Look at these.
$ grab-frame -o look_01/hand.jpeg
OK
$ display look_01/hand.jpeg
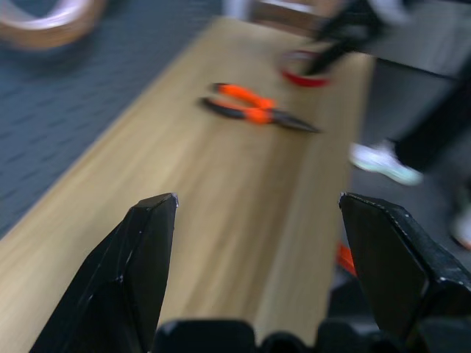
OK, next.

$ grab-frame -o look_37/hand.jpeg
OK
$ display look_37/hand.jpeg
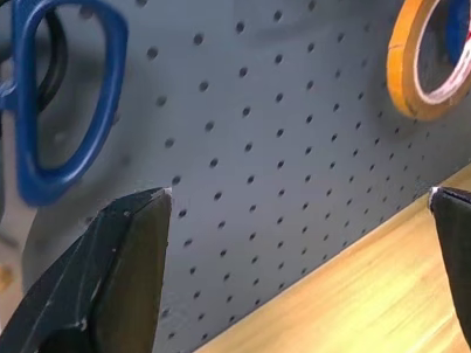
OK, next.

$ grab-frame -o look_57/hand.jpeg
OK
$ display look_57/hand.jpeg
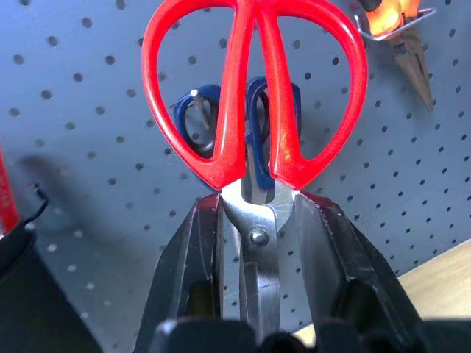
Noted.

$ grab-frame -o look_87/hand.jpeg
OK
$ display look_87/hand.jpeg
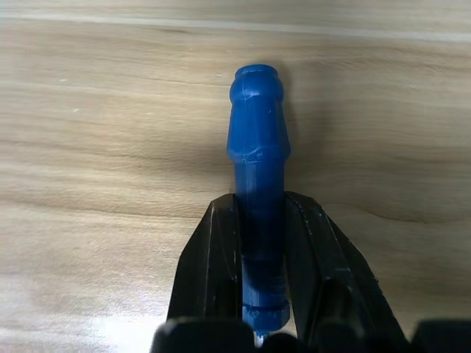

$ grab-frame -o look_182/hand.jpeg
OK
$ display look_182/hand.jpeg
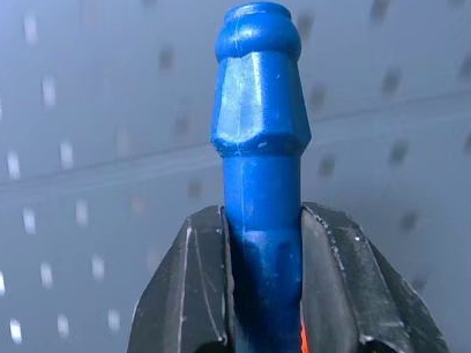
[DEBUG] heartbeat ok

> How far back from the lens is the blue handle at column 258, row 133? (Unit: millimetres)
89
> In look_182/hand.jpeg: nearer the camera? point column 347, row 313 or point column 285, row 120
point column 347, row 313
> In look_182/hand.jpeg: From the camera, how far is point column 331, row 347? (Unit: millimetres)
71
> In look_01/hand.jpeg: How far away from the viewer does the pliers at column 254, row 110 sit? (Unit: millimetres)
386
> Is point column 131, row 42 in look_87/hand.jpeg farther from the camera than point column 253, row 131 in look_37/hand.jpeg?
No.
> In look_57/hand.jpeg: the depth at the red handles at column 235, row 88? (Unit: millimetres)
97
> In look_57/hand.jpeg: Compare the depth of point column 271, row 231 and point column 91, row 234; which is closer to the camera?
point column 271, row 231
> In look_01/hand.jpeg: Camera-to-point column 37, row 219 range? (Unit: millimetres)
301
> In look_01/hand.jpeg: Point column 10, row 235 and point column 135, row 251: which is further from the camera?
point column 10, row 235
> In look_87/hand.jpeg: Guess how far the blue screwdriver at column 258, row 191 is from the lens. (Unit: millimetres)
92
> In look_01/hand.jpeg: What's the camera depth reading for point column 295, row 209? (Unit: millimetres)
320
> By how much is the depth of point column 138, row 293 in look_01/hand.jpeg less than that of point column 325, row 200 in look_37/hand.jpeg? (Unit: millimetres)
310
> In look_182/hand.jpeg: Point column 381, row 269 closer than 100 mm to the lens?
Yes.
